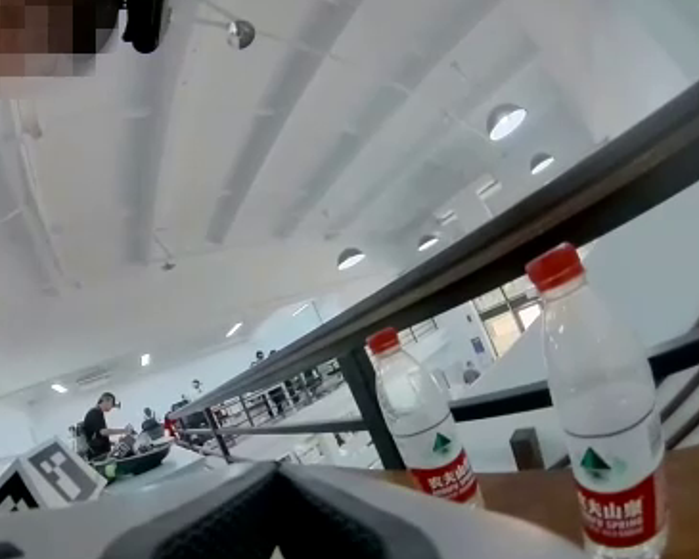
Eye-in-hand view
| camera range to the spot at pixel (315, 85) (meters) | 3.5 |
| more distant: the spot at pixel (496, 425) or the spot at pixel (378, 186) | spot at pixel (378, 186) |
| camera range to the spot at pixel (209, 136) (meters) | 3.4 |
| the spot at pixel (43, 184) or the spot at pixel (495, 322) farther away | spot at pixel (495, 322) |
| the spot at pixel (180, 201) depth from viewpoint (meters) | 4.0 |
